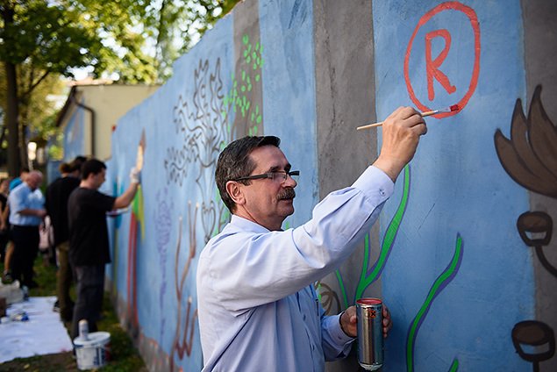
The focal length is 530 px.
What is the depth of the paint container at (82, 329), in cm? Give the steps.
Edges: (83, 319), (83, 340)
Actual size ≈ 22.0 cm
Size in pixels = 340 − 319 = 21 px
Distance from the camera = focal length × actual size ÷ size in pixels = 530 × 22.0 ÷ 21 = 555.2 cm
